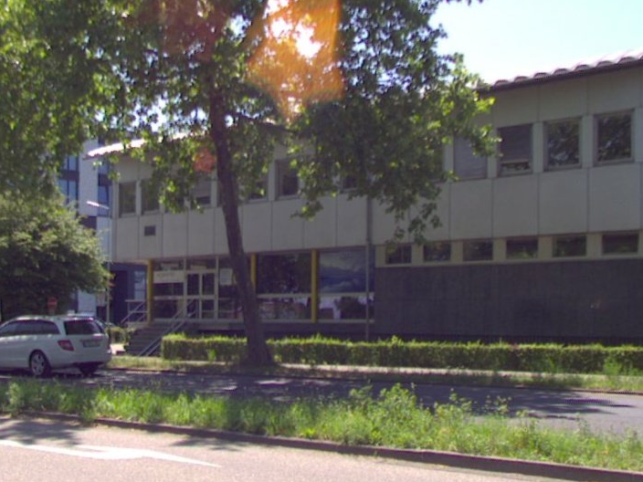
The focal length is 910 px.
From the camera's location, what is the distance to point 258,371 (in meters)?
21.9

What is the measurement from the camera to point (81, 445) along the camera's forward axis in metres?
10.2

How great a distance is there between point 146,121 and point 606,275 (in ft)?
46.7

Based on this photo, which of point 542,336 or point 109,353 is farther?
point 542,336

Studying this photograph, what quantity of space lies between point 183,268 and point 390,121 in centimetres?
1740

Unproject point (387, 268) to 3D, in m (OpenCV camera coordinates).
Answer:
(2.26, 0.99, 32.63)

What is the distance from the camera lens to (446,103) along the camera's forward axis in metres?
22.4

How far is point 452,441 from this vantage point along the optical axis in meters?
9.44

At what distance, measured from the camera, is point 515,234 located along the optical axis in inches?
1160

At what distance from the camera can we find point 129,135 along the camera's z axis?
25468mm

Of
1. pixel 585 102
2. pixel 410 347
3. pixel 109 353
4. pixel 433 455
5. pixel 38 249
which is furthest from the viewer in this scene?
pixel 38 249

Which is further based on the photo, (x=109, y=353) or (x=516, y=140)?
(x=516, y=140)

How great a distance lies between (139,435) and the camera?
36.4 feet

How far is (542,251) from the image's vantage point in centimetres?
2950

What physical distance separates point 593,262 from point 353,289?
28.6 ft

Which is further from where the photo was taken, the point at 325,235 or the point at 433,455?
the point at 325,235

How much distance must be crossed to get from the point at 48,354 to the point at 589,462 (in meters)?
15.2

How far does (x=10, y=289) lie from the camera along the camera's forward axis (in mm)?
44063

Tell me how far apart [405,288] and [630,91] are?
30.6 feet

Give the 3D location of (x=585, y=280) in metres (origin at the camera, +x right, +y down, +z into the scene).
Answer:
(7.84, 1.21, 28.60)

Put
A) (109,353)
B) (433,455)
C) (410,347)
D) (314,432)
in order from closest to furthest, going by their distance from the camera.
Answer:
(433,455)
(314,432)
(109,353)
(410,347)

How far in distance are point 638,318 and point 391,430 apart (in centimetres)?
1970

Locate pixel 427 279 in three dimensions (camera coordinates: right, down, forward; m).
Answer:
(3.54, 1.32, 31.64)
